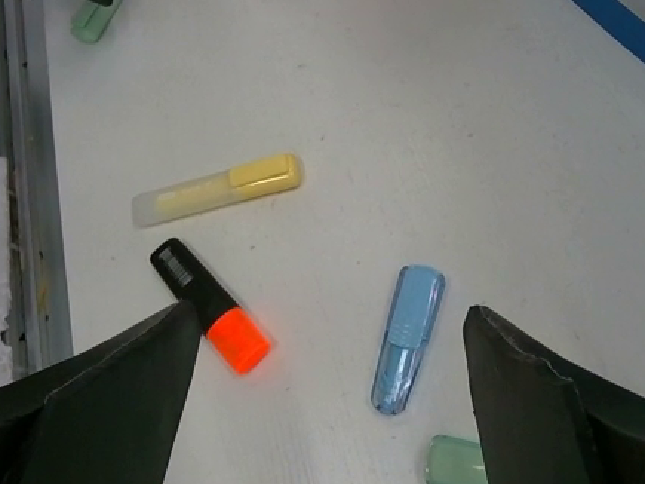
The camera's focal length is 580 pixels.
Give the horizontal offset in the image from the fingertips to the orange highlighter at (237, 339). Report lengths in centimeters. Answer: It comes to 6.3 centimeters left.
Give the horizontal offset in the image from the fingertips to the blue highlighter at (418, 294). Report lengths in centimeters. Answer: It comes to 4.2 centimeters right.
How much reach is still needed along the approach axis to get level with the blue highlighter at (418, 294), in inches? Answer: About 4.3 inches along the axis.
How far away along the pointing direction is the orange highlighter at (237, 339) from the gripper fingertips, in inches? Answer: Still 3.7 inches.
